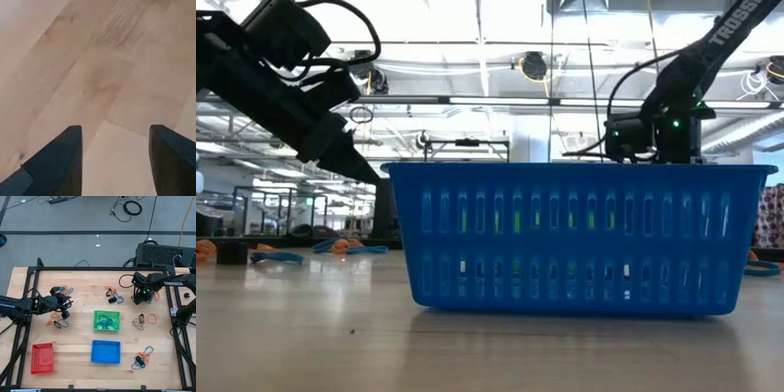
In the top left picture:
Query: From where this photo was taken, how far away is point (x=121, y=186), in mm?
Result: 203 mm
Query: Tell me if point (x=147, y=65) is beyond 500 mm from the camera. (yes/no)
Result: no
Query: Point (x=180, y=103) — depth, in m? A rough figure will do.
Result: 0.23 m
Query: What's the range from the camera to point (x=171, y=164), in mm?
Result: 87 mm
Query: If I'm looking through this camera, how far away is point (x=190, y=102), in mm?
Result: 229 mm
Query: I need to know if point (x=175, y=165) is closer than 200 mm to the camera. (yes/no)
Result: yes
